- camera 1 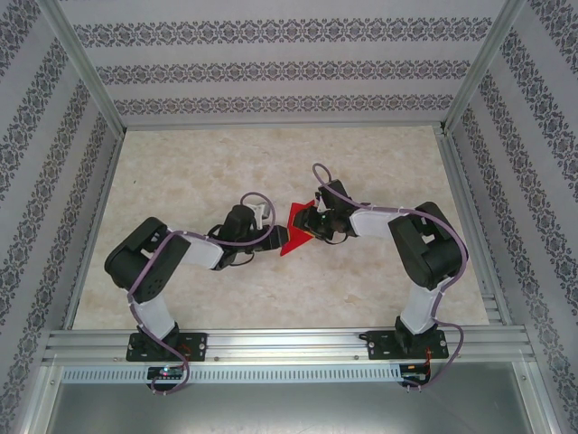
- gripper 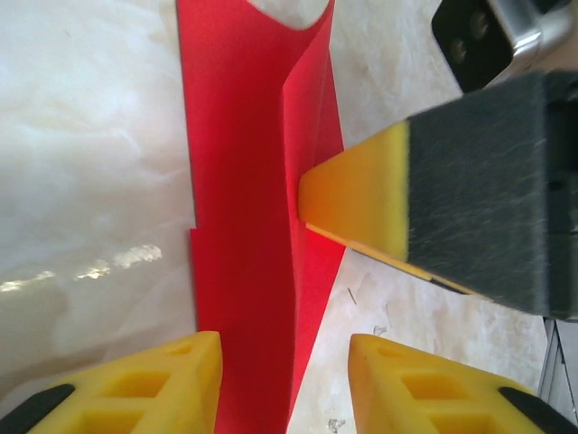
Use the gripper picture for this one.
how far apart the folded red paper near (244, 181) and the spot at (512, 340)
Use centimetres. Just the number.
39.0

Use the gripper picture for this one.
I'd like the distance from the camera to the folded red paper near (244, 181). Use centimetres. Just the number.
11.7

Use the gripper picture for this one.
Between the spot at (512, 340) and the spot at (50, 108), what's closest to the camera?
spot at (50, 108)

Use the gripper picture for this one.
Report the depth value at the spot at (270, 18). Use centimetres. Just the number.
15.7

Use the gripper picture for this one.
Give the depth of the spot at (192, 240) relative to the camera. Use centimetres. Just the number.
11.3

